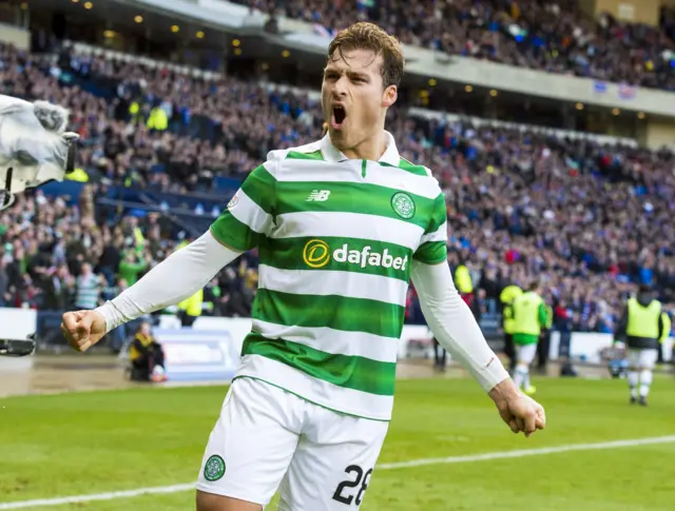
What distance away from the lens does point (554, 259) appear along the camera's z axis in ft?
150

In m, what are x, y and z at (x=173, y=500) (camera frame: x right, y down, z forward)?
(-1.26, 1.88, 9.48)

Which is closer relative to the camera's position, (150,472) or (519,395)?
(519,395)

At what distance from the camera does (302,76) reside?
179 feet

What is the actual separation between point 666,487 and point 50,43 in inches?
1302

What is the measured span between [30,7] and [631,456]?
112 feet

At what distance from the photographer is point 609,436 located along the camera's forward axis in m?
15.5

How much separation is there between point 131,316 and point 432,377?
21.4m

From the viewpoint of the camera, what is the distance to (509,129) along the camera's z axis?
58.8 metres

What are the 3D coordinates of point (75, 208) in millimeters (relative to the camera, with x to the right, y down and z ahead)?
(-6014, -1089, 28375)

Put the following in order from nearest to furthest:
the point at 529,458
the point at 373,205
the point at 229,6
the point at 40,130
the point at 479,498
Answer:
1. the point at 373,205
2. the point at 40,130
3. the point at 479,498
4. the point at 529,458
5. the point at 229,6

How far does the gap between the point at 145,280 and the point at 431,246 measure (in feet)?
3.74

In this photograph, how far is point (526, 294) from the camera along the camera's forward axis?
22781 mm

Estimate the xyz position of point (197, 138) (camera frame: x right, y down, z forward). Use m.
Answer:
(-4.37, -3.66, 38.66)

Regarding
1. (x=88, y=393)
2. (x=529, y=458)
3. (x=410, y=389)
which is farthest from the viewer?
(x=410, y=389)

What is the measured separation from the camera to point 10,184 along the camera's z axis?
587cm

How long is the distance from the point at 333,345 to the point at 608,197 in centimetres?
5236

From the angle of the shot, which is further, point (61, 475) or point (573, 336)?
point (573, 336)

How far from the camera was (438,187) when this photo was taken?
4926 mm

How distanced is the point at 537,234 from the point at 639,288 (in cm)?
2567

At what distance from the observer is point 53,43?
40.5 meters

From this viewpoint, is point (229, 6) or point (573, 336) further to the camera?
point (229, 6)

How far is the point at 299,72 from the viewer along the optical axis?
54.0 meters
